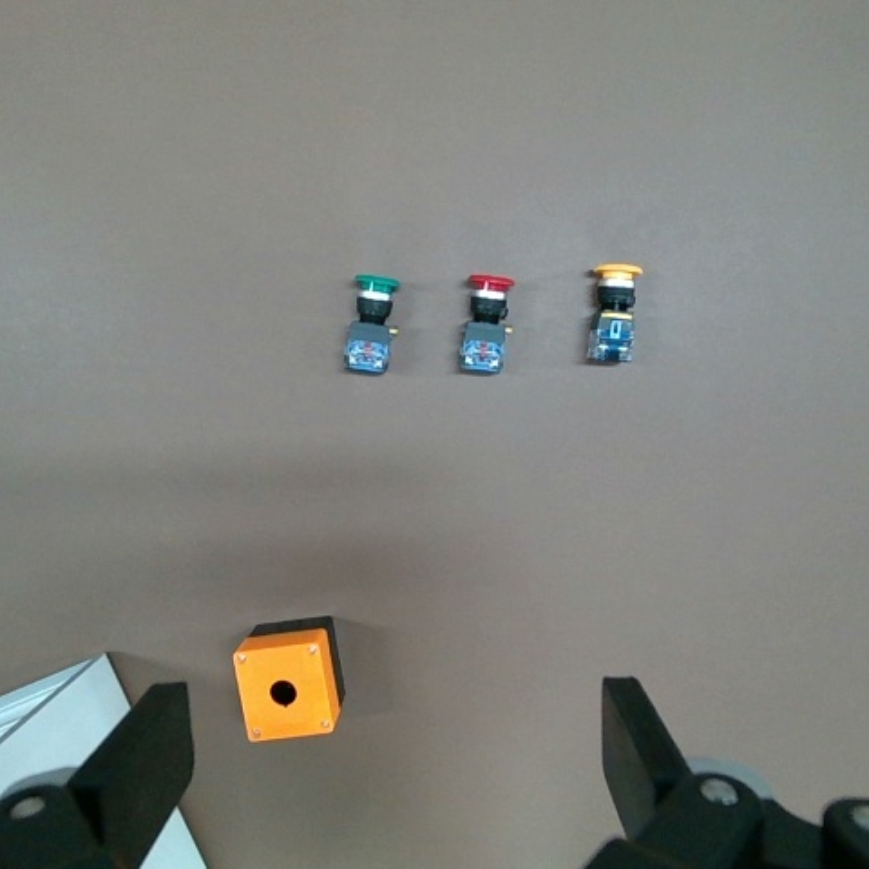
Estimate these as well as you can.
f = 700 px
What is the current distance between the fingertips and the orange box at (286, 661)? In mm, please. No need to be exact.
438
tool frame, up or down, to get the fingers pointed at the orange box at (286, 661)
down
